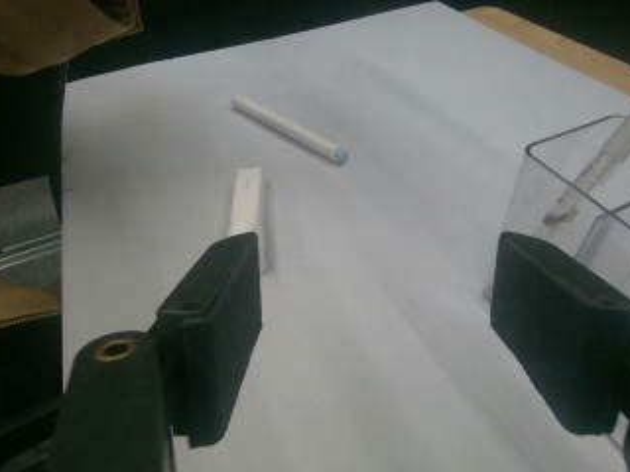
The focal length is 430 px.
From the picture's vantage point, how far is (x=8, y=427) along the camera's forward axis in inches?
9.21

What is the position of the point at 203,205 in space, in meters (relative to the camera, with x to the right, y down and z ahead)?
(-0.082, -0.023, 0.321)

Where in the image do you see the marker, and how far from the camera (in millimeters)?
[290, 126], 371 millimeters

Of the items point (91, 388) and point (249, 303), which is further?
point (249, 303)

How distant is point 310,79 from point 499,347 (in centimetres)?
33.9

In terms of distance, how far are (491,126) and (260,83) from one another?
23.7 cm

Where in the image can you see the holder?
[625,197]

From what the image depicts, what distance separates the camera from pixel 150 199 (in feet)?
1.080

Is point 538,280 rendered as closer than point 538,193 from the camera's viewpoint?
Yes

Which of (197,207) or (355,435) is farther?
(197,207)

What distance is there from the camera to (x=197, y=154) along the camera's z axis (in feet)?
1.208

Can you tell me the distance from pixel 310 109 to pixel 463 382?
0.953ft

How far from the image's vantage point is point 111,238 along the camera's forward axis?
30.1 cm

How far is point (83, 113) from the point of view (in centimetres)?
42.6

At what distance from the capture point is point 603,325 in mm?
64

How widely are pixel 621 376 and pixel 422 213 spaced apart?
0.241 meters

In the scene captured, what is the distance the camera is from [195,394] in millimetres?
70

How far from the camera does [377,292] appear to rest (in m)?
0.256

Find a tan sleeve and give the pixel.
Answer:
[4,38]

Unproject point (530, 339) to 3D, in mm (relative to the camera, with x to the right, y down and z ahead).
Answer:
(43, 20, 83)
